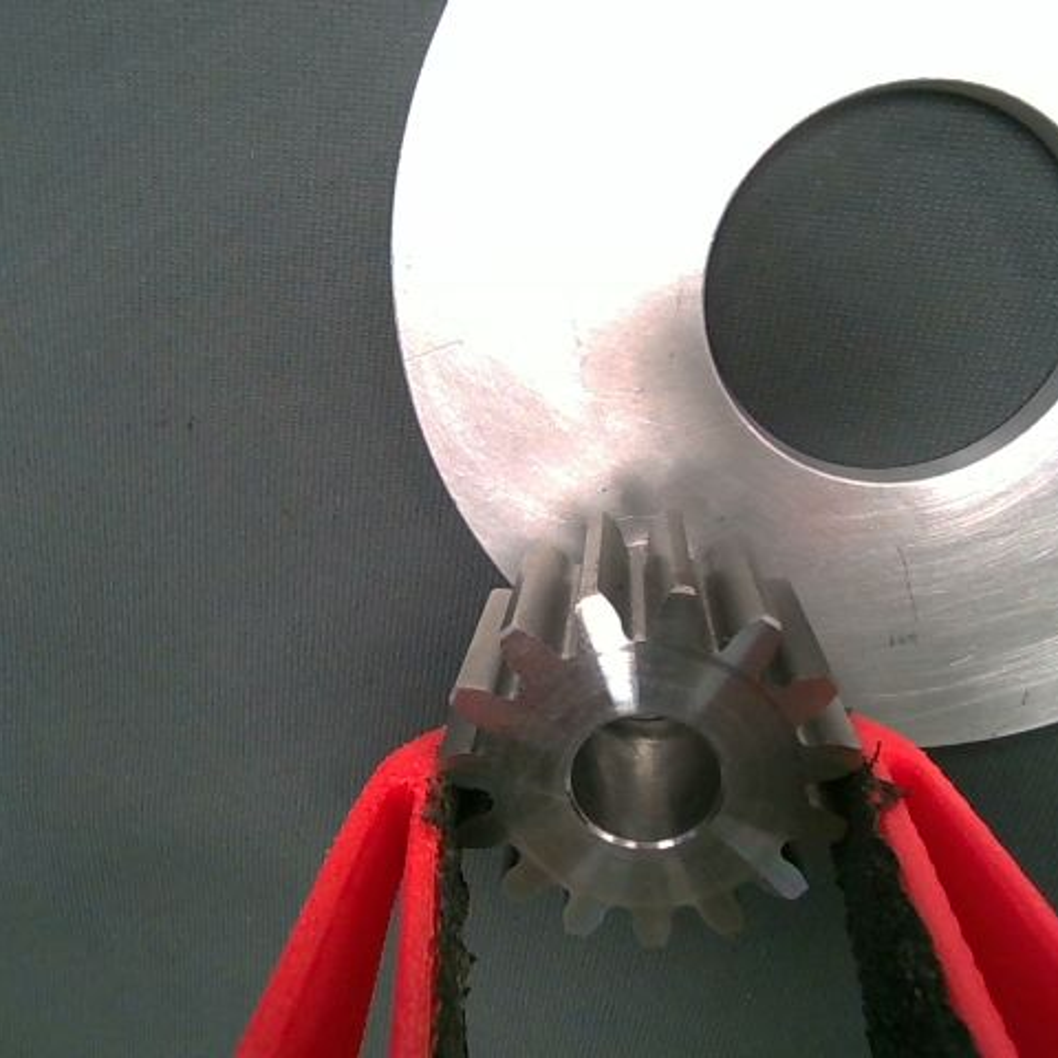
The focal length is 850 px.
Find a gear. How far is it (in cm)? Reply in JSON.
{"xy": [640, 739], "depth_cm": 8.8}
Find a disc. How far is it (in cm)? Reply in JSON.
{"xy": [585, 375], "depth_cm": 11.7}
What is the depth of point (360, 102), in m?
0.113
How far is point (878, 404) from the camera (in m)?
0.119
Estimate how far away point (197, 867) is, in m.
0.165
